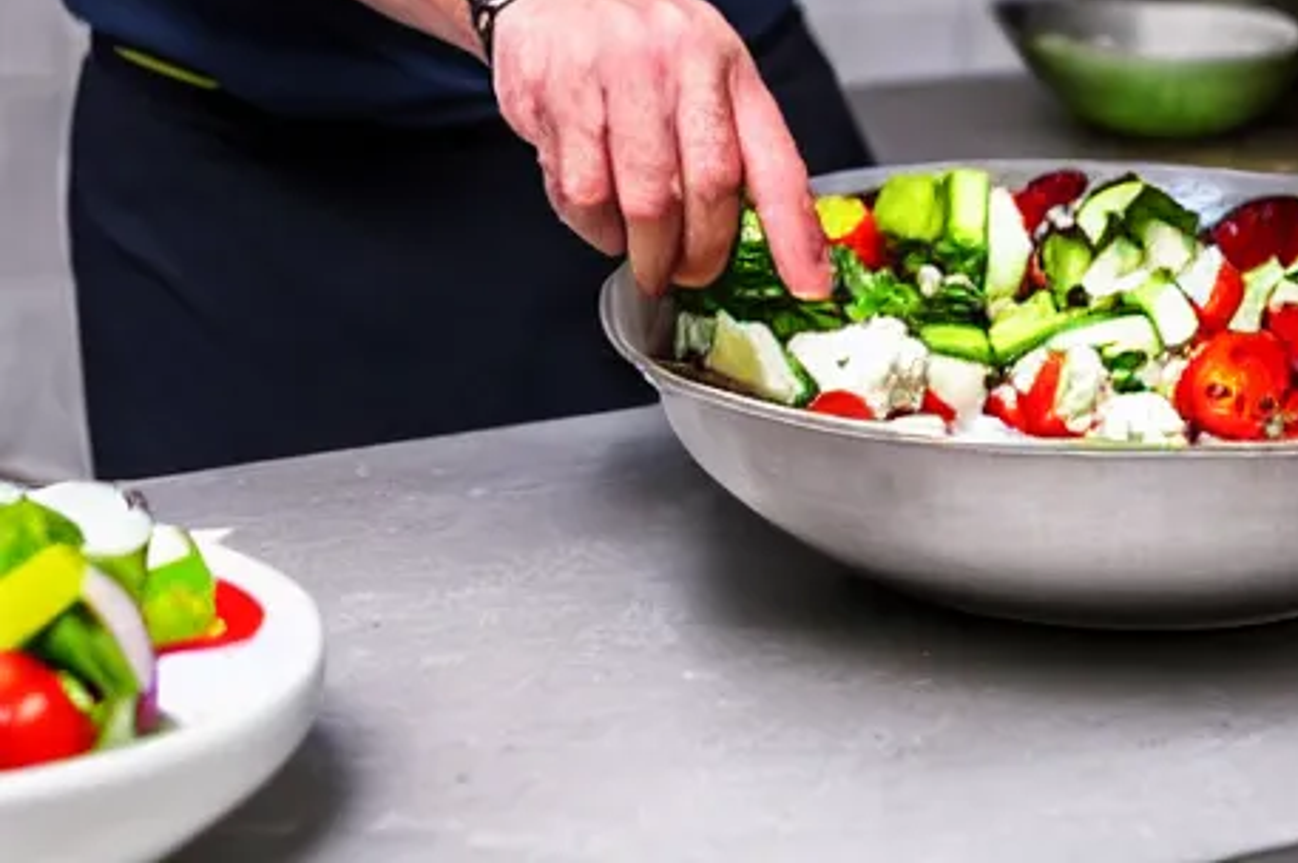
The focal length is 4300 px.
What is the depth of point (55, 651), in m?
1.245
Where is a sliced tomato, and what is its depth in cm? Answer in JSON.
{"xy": [1265, 231], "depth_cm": 156.5}
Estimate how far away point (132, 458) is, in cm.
196.4
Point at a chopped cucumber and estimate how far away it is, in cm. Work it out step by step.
Location: (1004, 245)
Endpoints: (998, 188), (1009, 296)
Apparent size = √((1009 − 998)² + (296 − 188)²) = 109 px
Actual size ≈ 3.9 cm
Depth = focal length × actual size / apparent size = 4300 × 3.9 / 109 = 153.9 cm
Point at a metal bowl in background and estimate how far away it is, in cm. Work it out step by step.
Location: (1154, 61)
Endpoints: (1006, 35), (1293, 78)
Apparent size = √((1293 − 1006)² + (78 − 35)²) = 290 px
Actual size ≈ 15.7 cm
Depth = focal length × actual size / apparent size = 4300 × 15.7 / 290 = 232.8 cm
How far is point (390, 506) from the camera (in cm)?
155.8
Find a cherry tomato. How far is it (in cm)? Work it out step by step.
Location: (1236, 387)
Endpoints: (1194, 424), (1282, 347)
Apparent size = √((1282 − 1194)² + (424 − 347)²) = 117 px
Actual size ≈ 3.8 cm
Depth = focal length × actual size / apparent size = 4300 × 3.8 / 117 = 139.7 cm
